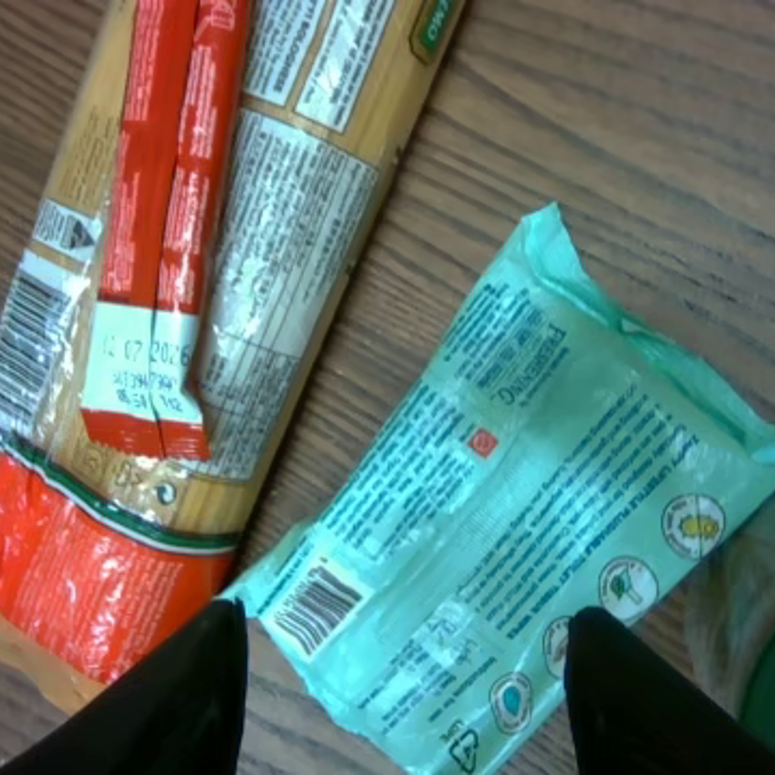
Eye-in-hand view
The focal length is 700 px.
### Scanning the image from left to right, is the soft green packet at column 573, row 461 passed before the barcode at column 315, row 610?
no

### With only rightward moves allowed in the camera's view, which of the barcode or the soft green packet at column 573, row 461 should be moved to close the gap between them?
the barcode

